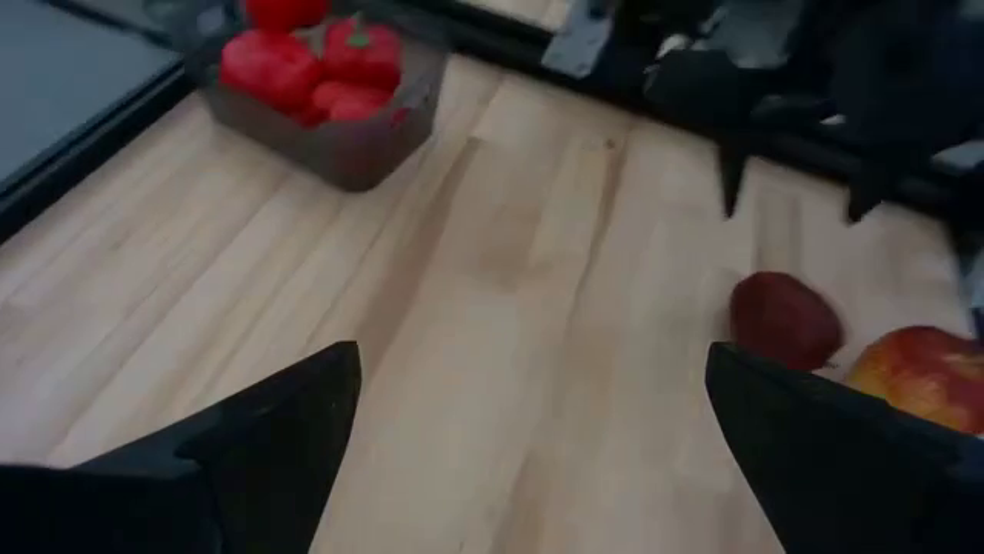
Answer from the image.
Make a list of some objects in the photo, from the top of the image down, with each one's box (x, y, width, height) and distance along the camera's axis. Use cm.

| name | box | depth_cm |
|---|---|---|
| gray plastic basket | [155, 0, 292, 191] | 37.8 |
| red tomato | [323, 15, 78, 77] | 39.1 |
| red tomato | [220, 29, 103, 83] | 37.8 |
| red tomato | [312, 82, 80, 40] | 37.2 |
| dark red fruit | [730, 272, 114, 99] | 33.9 |
| red and yellow apple | [847, 326, 137, 110] | 29.9 |

